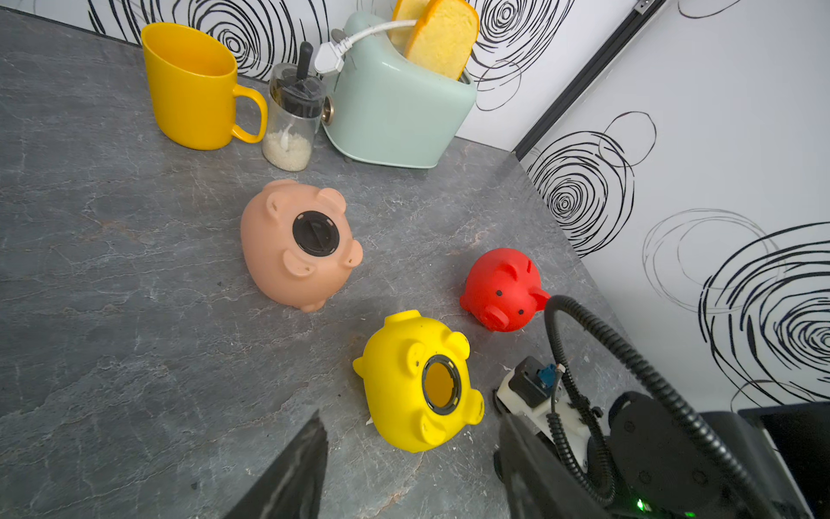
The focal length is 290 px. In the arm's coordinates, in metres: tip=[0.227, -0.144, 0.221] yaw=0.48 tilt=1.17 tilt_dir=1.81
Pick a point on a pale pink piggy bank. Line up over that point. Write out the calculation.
Pale pink piggy bank: at (304, 253)
Going straight down, the gripper lands at: (288, 468)
Error right in the picture ≈ -0.037 m (measured in the arm's xy plane; from this camera angle, the point appears right of the landing spot)
Error up in the picture ≈ 0.142 m
Picture right, in the arm's axes = (cos(yaw), sin(yaw)) = (cos(0.48), sin(0.48)) = (0.887, 0.462)
Picture up, in the arm's axes = (-sin(yaw), cos(yaw)) = (-0.462, 0.887)
Move = error right × picture right + error up × picture up = -0.037 × (0.887, 0.462) + 0.142 × (-0.462, 0.887) = (-0.098, 0.109) m
Target = tip + move = (0.227, -0.144) + (-0.098, 0.109) = (0.129, -0.035) m
Distance to move = √((-0.098)² + 0.109²) = 0.147 m
Lined up to begin with (within 0.02 m)? 0.147 ≥ 0.02, so no
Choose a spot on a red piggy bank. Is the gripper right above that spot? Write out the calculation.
Red piggy bank: at (505, 296)
Going straight down, the gripper lands at: (288, 468)
Error right in the picture ≈ 0.213 m
Error up in the picture ≈ 0.175 m
Picture right, in the arm's axes = (cos(yaw), sin(yaw)) = (cos(0.48), sin(0.48)) = (0.887, 0.462)
Picture up, in the arm's axes = (-sin(yaw), cos(yaw)) = (-0.462, 0.887)
Move = error right × picture right + error up × picture up = 0.213 × (0.887, 0.462) + 0.175 × (-0.462, 0.887) = (0.108, 0.254) m
Target = tip + move = (0.227, -0.144) + (0.108, 0.254) = (0.335, 0.110) m
Distance to move = √(0.108² + 0.254²) = 0.276 m
Lined up (within 0.02 m)? 0.276 ≥ 0.02, so no
